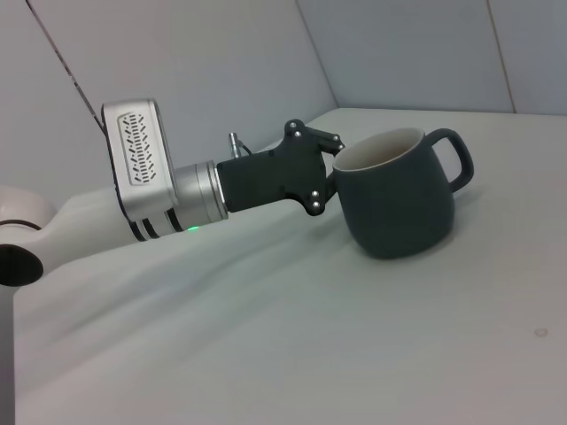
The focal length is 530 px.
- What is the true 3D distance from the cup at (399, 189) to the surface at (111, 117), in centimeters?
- approx 24.3 centimeters
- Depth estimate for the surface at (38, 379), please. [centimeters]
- 52.4 centimeters.
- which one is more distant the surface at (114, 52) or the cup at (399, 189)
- That would be the surface at (114, 52).
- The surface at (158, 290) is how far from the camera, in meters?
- Approximately 0.591 meters.
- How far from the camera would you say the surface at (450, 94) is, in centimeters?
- It's 69.2 centimeters away.
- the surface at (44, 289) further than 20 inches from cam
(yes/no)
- Yes.
